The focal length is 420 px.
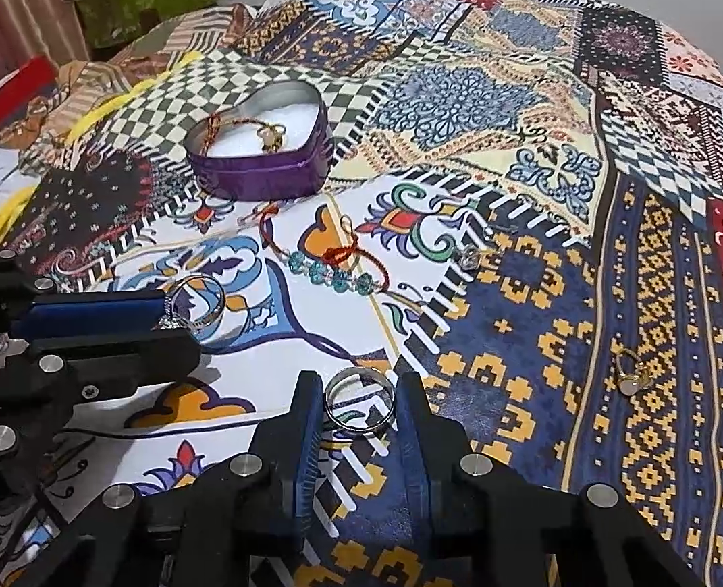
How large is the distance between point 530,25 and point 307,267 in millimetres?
614

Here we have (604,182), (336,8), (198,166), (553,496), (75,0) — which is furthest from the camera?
(75,0)

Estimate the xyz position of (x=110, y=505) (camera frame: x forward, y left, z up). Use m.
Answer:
(0.061, 0.047, -0.040)

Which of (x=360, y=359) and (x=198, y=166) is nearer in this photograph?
(x=360, y=359)

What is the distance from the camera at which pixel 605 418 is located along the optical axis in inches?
5.17

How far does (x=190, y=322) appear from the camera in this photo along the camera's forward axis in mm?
150

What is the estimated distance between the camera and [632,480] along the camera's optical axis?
112mm

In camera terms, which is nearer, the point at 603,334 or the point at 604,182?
the point at 603,334

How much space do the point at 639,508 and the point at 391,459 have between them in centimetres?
9.0

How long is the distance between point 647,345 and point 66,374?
212 mm

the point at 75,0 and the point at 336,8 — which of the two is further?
the point at 75,0

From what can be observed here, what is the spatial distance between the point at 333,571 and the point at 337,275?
0.358ft

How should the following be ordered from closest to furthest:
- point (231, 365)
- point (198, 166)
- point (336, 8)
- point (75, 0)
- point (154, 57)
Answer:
point (231, 365), point (198, 166), point (336, 8), point (154, 57), point (75, 0)

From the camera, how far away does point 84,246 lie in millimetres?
222

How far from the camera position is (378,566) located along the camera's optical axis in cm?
8.9

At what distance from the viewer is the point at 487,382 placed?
5.22 inches

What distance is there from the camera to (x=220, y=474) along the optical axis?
7.4 cm

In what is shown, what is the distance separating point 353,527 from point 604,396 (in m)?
0.10

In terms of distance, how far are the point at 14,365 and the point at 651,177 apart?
332mm

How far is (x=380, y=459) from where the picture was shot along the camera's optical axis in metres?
0.12

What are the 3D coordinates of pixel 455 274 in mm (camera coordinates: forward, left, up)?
(168, -38, 8)

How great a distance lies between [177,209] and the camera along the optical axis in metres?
0.25

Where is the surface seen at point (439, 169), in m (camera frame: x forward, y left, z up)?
(0.203, -0.040, 0.063)
